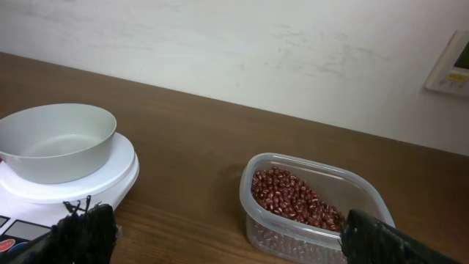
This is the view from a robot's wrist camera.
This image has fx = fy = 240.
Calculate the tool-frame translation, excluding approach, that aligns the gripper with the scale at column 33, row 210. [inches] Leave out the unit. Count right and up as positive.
(-8.2, -4.1)
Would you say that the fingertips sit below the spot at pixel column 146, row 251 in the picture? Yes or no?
no
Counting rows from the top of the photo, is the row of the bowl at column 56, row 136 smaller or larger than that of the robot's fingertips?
smaller
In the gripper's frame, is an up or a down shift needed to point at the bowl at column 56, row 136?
down
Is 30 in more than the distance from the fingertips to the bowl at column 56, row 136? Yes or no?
yes
